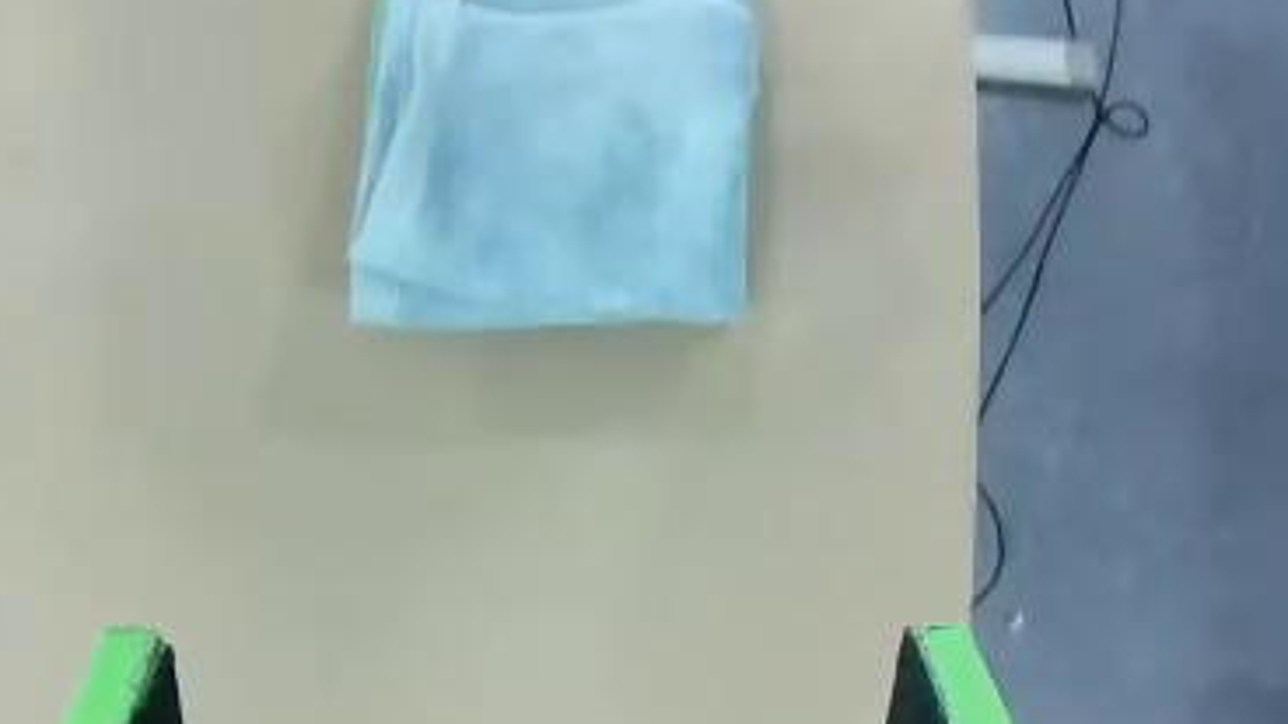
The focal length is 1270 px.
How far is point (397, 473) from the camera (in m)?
0.578
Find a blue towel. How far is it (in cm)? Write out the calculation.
Pixel: (565, 85)
Endpoints: (370, 126), (748, 142)
Apparent size = sqrt((748 - 370)**2 + (142 - 126)**2) = 378 px
True size ~ 17.5 cm
Distance from the camera = focal length * true size / apparent size = 1270 * 17.5 / 378 = 58.8 cm
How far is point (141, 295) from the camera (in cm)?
59.5
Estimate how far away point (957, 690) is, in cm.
12.4
